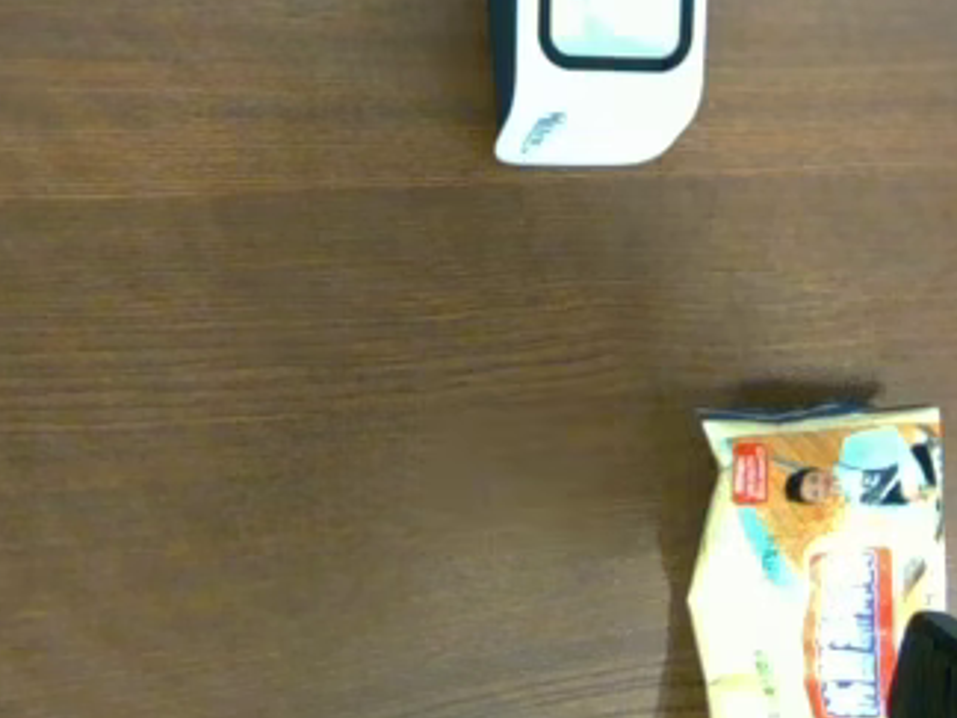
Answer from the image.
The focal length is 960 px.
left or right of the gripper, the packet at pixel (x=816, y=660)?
Right
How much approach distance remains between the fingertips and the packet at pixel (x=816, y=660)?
Roughly 26.3 cm
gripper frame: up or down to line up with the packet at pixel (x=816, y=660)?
Down
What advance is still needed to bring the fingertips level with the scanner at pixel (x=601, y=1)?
Roughly 37.1 cm
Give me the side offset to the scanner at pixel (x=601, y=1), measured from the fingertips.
Right by 7.4 cm
